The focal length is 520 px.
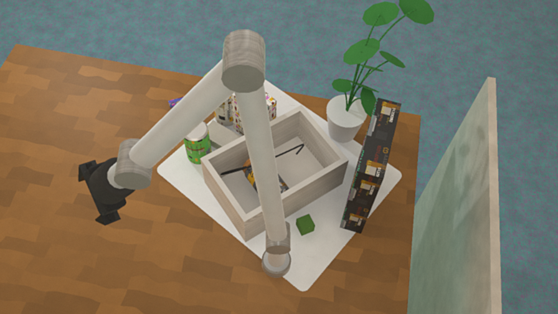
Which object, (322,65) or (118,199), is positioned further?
(322,65)

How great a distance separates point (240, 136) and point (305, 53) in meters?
1.271

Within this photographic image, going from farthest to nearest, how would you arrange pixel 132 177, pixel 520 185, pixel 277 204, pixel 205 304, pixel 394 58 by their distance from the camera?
1. pixel 520 185
2. pixel 394 58
3. pixel 205 304
4. pixel 277 204
5. pixel 132 177

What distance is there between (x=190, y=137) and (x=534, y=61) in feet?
6.613

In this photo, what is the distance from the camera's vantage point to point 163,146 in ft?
2.361

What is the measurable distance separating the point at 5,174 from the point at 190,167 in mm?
479

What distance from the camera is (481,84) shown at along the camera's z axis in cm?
250.0

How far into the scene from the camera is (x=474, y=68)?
2553 mm

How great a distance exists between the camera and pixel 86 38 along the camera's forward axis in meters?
2.580

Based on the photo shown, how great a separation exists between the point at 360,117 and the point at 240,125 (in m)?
0.318

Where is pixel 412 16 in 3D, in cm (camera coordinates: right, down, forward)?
(30.2, -31.8, 118.1)

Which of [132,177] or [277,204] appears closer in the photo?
[132,177]

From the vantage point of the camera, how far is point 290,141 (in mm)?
1433

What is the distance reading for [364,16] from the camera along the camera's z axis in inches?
47.14

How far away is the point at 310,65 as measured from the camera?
253.0 centimetres

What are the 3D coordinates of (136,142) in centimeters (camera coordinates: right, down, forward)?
(-20.9, -2.0, 76.2)

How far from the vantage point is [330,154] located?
51.69 inches
